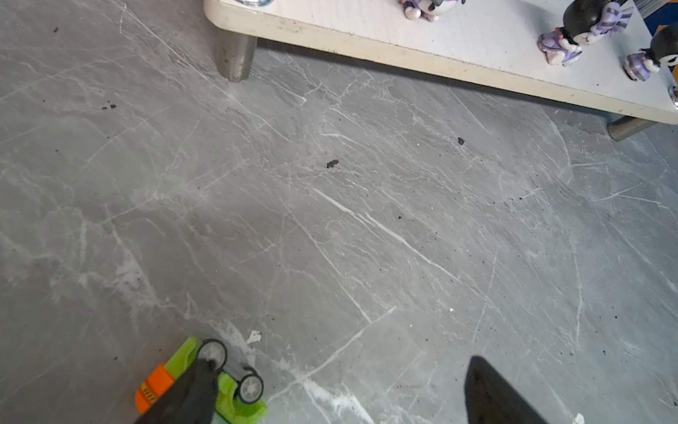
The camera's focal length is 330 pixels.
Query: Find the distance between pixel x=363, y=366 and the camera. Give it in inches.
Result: I'd say 7.9 inches.
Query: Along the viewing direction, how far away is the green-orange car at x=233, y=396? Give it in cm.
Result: Maybe 14.7 centimetres.
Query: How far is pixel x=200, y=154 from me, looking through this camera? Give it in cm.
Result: About 19.8 centimetres.
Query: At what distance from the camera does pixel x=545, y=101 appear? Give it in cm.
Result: Roughly 36.7 centimetres from the viewpoint.
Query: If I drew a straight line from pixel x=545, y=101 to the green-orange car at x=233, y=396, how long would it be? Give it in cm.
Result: Straight line: 40.7 centimetres.
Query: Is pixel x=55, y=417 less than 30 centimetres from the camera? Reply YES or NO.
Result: YES.
